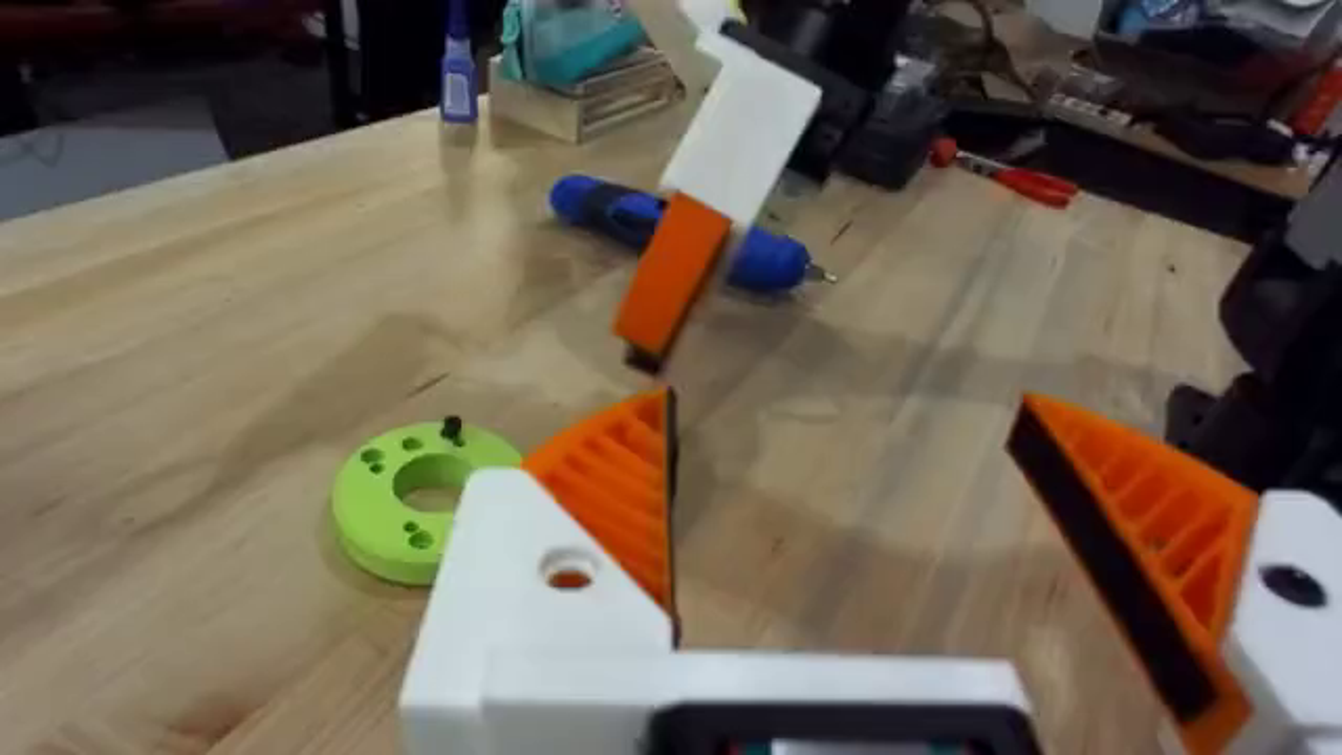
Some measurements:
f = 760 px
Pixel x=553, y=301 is zero centimetres above the work surface.
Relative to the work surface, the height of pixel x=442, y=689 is nineteen centimetres.
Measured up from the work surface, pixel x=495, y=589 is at nineteen centimetres.
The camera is twenty-eight centimetres above the work surface.
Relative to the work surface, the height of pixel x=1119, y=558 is twenty centimetres.
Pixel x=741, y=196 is seventeen centimetres above the work surface.
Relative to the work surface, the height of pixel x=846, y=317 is zero centimetres.
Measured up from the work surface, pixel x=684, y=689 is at twenty centimetres.
